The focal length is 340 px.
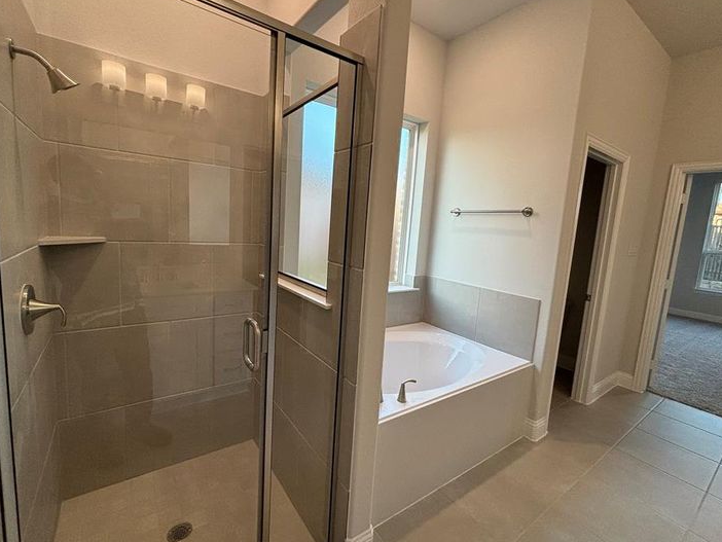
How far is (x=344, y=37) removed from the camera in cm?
124

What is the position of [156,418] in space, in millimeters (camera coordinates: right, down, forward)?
(-1072, 772, 1781)

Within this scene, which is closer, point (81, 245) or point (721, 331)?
point (81, 245)

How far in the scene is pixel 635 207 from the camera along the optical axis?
2.79 m

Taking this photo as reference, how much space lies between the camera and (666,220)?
9.34ft

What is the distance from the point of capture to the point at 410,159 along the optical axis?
2.83 m

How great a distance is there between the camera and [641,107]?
8.43ft

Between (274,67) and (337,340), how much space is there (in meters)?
0.99

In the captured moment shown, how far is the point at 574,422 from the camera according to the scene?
8.21 ft

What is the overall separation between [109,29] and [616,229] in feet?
10.9

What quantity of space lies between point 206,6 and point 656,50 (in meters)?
3.24

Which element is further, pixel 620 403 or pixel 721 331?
pixel 721 331

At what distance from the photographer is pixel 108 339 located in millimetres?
1604

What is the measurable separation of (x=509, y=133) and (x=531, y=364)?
5.09 feet

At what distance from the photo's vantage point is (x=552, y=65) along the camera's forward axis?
2064 mm

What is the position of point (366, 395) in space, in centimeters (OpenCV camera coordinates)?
(2, 46, 127)

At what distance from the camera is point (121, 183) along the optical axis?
1.53 meters

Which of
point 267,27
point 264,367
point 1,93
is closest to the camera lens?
point 1,93

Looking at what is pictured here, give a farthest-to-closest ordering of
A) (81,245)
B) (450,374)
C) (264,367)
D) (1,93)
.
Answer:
1. (450,374)
2. (81,245)
3. (264,367)
4. (1,93)

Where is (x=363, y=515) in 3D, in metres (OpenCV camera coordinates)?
(0.01, 0.97, 1.37)

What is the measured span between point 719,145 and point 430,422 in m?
3.06

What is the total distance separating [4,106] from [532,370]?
106 inches

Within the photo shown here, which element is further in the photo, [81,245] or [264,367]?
[81,245]
